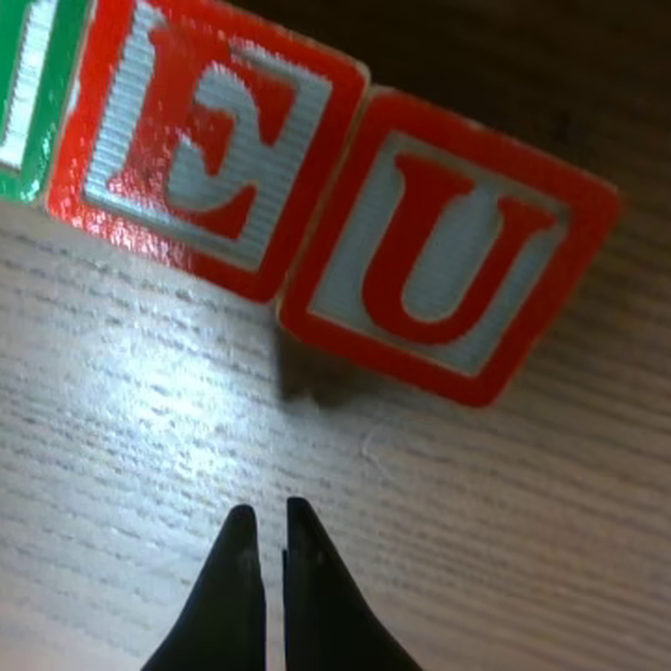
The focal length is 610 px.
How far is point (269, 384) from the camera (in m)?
0.11
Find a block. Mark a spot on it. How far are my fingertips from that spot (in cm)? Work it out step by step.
Where the fingertips would meet: pixel (251, 555), depth ~ 9.5 cm
Block: pixel (465, 226), depth ~ 6.7 cm
Forward = object depth - fingertip depth = 6.7 - 9.5 = -2.8 cm
Right of the fingertips ~ 2.4 cm
Down from the fingertips ~ -4.7 cm
Straight-line distance = sqrt(forward**2 + right**2 + down**2) = sqrt((-2.8)**2 + 2.4**2 + (-4.7)**2) = 6.0 cm
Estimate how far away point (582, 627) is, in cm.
12.5
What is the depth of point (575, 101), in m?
0.09
